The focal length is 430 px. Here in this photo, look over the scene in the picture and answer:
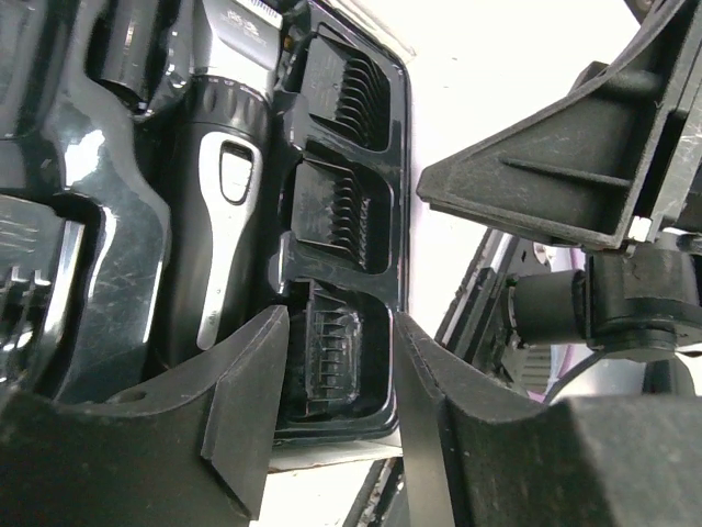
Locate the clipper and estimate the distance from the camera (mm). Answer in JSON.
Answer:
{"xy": [219, 187], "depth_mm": 150}

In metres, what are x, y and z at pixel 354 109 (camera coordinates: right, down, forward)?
(0.000, -0.074, 0.200)

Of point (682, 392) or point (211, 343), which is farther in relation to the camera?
point (682, 392)

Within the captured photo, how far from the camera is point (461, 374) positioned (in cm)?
8.9

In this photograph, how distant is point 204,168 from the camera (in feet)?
0.49

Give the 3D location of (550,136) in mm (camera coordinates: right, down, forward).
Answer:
(80, -54, 173)

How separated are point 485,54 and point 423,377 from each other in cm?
45.1

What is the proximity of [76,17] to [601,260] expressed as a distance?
0.34m

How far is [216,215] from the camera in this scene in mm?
148

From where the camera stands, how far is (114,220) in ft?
0.40

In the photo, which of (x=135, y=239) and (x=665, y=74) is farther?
(x=665, y=74)

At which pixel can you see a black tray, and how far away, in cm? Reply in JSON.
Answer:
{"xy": [400, 220], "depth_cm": 21.2}

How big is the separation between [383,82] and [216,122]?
0.343ft

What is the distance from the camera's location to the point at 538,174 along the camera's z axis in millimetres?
176

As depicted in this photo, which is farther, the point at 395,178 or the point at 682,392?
the point at 682,392

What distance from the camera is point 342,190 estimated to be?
19.2cm

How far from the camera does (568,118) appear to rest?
17.1 centimetres

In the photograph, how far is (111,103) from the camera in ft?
0.42

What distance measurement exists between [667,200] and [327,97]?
0.15 m
